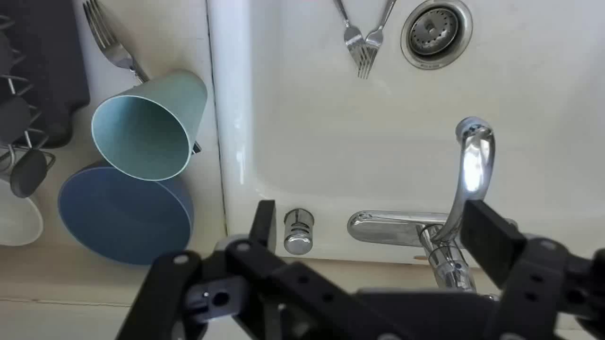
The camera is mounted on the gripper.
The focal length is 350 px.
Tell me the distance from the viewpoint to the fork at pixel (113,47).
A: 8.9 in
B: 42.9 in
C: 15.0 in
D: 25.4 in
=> C
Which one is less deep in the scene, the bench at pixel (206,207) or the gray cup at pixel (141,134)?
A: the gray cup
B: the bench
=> A
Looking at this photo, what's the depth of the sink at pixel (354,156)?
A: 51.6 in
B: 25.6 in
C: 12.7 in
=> B
